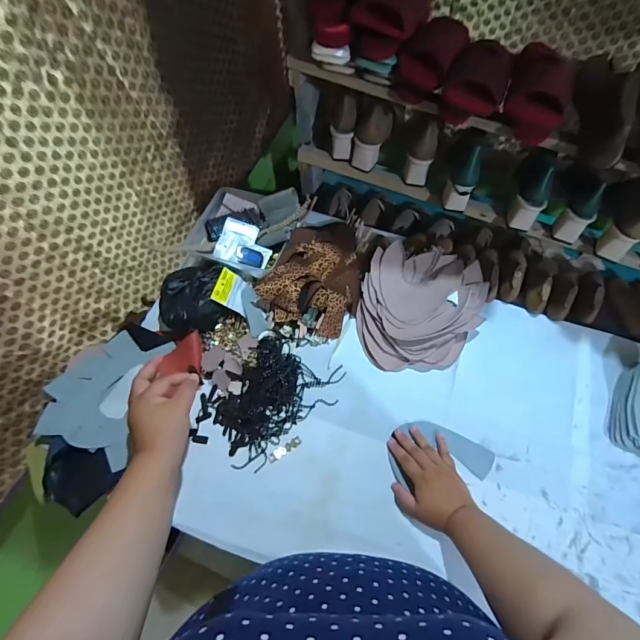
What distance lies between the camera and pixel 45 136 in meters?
0.551

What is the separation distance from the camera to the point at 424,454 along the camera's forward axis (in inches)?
24.43

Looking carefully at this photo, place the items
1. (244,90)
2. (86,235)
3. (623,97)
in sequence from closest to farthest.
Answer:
(623,97), (86,235), (244,90)

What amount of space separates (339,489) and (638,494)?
1.643ft

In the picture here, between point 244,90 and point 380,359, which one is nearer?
point 380,359

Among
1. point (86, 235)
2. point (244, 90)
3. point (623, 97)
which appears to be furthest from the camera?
point (244, 90)

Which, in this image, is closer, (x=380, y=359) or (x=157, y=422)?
(x=157, y=422)

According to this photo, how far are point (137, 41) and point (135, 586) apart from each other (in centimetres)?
76.5

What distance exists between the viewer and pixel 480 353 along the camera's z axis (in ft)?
2.407

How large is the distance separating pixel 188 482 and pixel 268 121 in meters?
0.947

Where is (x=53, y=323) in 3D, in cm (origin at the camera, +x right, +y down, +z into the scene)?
(-46.3, 0.5, 68.4)

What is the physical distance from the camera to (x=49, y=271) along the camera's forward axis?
2.105 ft

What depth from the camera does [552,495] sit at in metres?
0.615

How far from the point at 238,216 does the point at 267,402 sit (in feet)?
1.431

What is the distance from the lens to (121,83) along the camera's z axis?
0.627m

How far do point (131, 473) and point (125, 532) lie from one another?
75 mm

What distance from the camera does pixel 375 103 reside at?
2.334 feet

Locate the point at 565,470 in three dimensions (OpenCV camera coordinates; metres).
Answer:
(0.421, 0.256, 0.630)

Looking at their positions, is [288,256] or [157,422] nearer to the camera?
[157,422]

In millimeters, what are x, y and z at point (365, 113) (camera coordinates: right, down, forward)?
(92, -408, 735)

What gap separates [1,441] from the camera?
0.679 metres

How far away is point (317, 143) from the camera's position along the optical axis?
903mm

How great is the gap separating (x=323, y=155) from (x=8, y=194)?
56.3 cm
